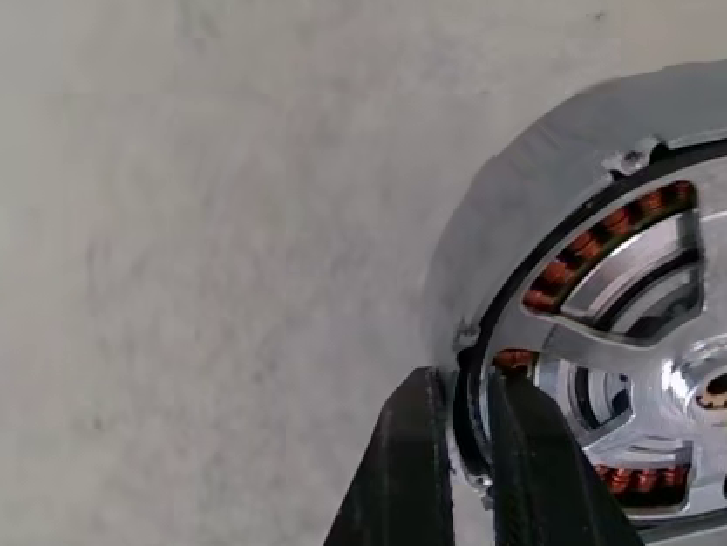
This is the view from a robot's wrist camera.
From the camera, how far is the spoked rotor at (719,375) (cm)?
10.3
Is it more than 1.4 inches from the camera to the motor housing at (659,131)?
yes
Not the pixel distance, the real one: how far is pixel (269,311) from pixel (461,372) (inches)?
4.4
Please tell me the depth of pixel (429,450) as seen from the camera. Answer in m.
0.077
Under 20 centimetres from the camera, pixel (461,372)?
yes
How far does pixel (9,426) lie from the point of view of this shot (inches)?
7.5
